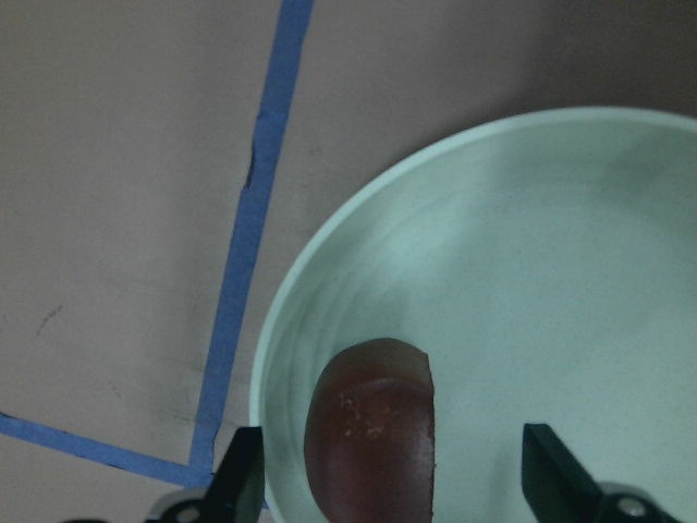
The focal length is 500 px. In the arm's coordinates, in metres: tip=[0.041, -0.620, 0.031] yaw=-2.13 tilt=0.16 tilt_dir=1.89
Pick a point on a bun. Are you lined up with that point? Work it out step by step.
Bun: pixel (370, 430)
Spot straight below the gripper: (390, 444)
Offset right in the picture ≈ -0.005 m
Offset up in the picture ≈ 0.012 m
Picture right, in the arm's axes = (cos(yaw), sin(yaw)) = (cos(-2.13), sin(-2.13)) = (-0.531, -0.848)
Picture up, in the arm's axes = (-sin(yaw), cos(yaw)) = (0.848, -0.531)
Move = offset right · picture right + offset up · picture up = -0.005 · (-0.531, -0.848) + 0.012 · (0.848, -0.531) = (0.013, -0.002) m
Target = tip + move = (0.041, -0.620) + (0.013, -0.002) = (0.054, -0.622) m
Distance to move = √(0.013² + (-0.002)²) = 0.013 m
Lined up (within 0.02 m)? 0.013 < 0.02, so yes
